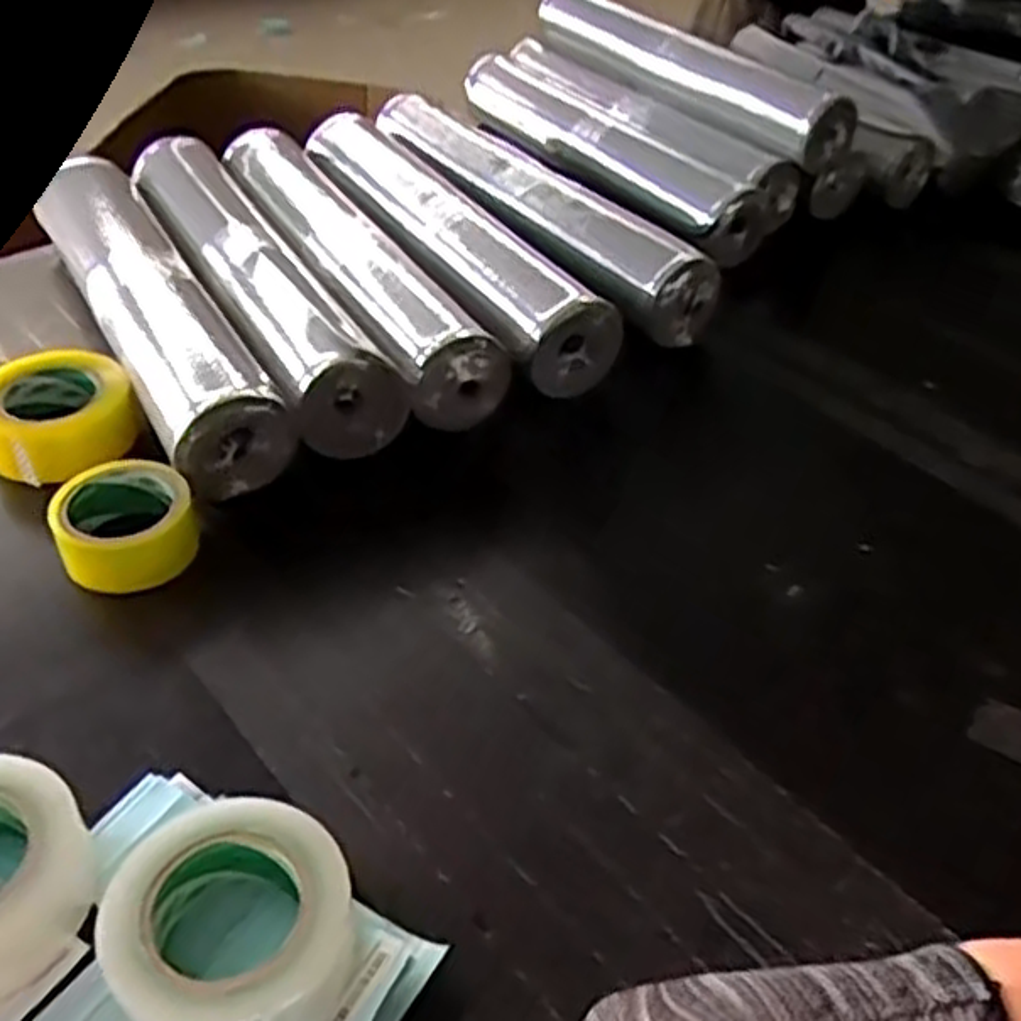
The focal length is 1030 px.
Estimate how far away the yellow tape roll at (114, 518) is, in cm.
76.3
